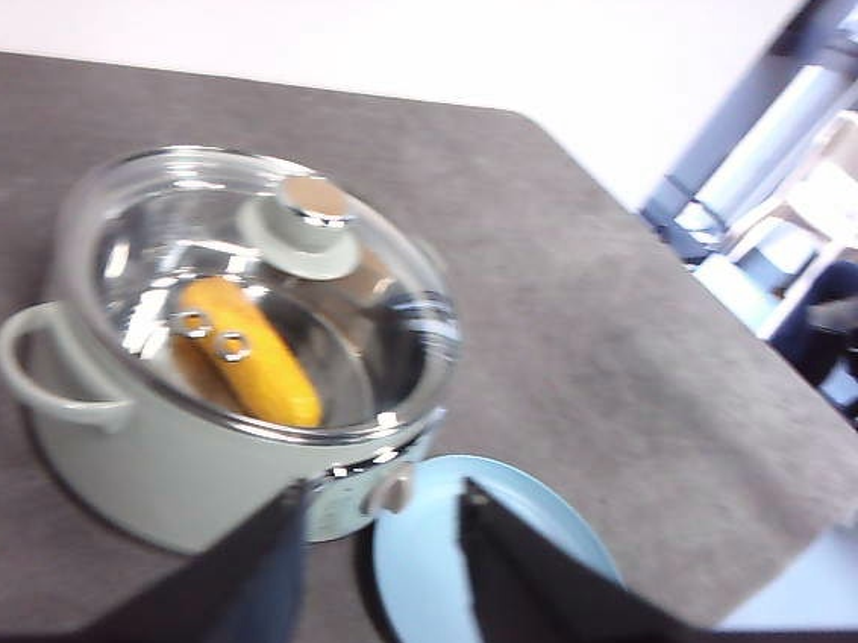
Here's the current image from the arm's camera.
Q1. My fingers vs the yellow corn at (273, 390): how far apart, left to right?
A1. Something like 6.8 cm to the left.

Q2. right of the claw: the plate at (419, 558)? (Y/N)
A2. Y

Q3. hmm, the lid at (263, 299)... left of my hand or right?
A3. From what I can see, left.

Q4. Which one, up or down in the camera frame, makes the tool point straight at the plate at (419, 558)?
A4. Down, as the camera sees it.

Q5. how far ahead along the gripper direction is the lid at (263, 299)
A5. About 35.6 cm along the axis.

